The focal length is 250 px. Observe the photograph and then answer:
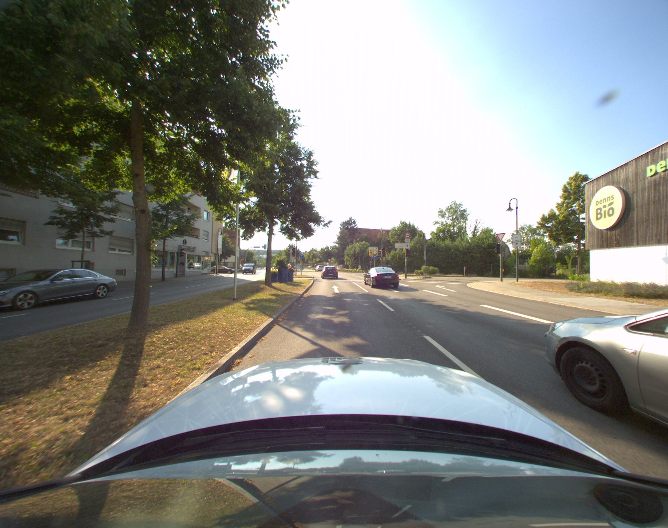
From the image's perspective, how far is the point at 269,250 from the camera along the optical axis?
16073 mm

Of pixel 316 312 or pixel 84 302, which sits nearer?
pixel 316 312

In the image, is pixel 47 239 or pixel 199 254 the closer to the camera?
pixel 47 239

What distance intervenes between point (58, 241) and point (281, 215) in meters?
14.2

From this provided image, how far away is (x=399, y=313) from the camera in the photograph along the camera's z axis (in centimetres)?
773

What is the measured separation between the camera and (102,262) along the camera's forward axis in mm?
18537

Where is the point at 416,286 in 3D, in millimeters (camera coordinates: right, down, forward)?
(5640, 1671, 18041)

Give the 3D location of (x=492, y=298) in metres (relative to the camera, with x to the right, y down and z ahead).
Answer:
(6.87, 1.60, 11.20)

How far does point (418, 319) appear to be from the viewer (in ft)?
22.4

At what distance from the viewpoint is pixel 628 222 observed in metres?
16.5

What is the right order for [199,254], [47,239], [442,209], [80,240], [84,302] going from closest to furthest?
[84,302]
[47,239]
[80,240]
[199,254]
[442,209]

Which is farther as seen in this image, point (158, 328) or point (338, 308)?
point (338, 308)

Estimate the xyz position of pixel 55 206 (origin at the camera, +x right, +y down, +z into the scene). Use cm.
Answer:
(-1725, -335, 1521)

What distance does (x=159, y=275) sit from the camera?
2488 centimetres

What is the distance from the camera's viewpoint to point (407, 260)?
154 feet

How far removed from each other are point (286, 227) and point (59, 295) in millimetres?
11392

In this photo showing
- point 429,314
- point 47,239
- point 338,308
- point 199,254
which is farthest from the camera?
point 199,254

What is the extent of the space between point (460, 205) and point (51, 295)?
74.7m

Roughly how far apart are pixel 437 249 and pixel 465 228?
3388 centimetres

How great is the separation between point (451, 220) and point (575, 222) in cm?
4589

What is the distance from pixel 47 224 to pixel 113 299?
8.41 meters

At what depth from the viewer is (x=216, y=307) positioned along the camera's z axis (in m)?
8.40

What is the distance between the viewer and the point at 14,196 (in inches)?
519
